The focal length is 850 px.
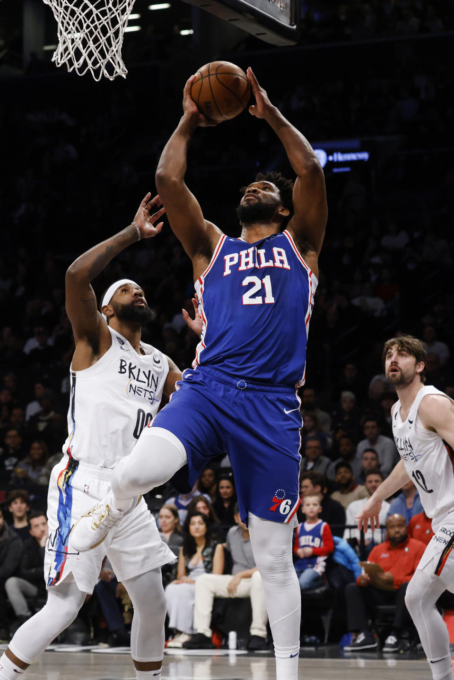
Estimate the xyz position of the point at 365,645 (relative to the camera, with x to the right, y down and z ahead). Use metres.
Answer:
(1.39, 3.07, 8.54)

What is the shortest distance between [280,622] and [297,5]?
431 centimetres

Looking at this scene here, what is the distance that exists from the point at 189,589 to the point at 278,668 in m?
5.26

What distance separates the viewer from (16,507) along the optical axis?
1004 cm

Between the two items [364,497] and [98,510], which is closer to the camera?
[98,510]

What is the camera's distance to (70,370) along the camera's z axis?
5.25m

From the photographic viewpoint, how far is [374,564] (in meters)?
8.50

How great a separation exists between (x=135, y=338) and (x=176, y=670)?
320 centimetres

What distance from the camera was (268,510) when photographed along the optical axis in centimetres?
407

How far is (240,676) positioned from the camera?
22.0ft

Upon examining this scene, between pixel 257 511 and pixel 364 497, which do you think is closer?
pixel 257 511

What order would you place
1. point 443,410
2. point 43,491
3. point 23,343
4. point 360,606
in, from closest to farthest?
1. point 443,410
2. point 360,606
3. point 43,491
4. point 23,343

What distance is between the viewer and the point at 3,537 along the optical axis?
9.88m

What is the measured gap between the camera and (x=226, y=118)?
4754mm

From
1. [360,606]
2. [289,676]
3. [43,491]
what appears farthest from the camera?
[43,491]

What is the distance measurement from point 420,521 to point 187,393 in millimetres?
5250

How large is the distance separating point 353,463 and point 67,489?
6.24 m

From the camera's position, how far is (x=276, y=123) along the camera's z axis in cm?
453

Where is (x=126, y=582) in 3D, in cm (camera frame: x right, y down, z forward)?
(-57, 139, 489)

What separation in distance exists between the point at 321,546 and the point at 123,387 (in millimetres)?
4340

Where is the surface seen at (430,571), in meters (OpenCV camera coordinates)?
(1.23, 1.40, 5.12)

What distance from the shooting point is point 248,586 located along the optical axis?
29.1 feet
